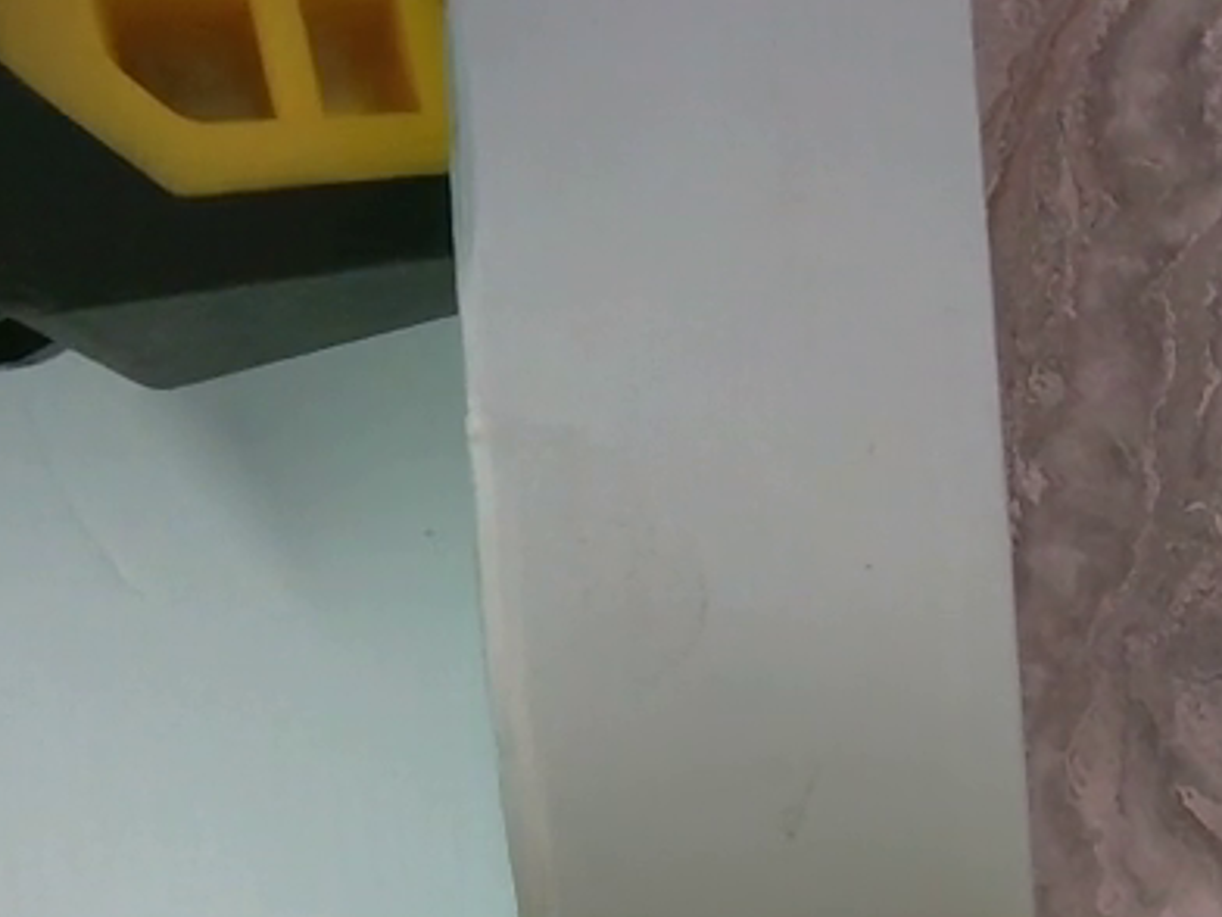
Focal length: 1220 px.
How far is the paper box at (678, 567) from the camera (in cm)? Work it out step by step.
Actual size ~ 3.5 cm
Edges: (485, 581), (1008, 544)
Size in pixels = sqrt((1008 - 485)**2 + (581 - 544)**2) = 524 px
Distance = focal length * actual size / size in pixels = 1220 * 3.5 / 524 = 8.1 cm
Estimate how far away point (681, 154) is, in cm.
7.9
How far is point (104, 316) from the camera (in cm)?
7.5
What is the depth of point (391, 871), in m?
0.181
